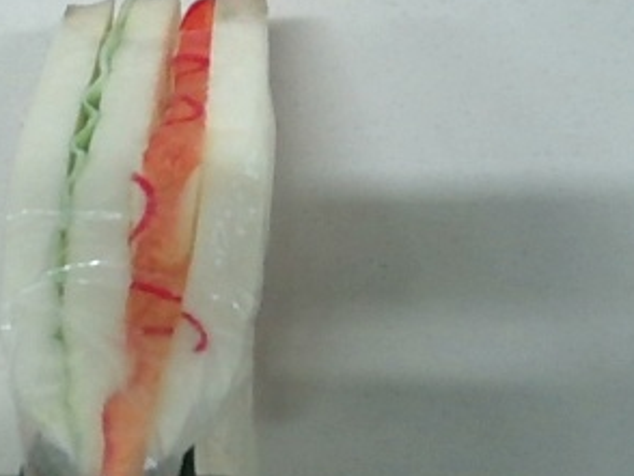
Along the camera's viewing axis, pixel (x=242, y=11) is 168 mm out.
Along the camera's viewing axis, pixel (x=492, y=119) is 228 mm out.
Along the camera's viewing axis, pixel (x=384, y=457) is 245 mm out.
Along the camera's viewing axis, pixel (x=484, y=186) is 231 mm out.
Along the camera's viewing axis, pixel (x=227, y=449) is 143 mm out.
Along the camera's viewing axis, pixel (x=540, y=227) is 235 mm out.
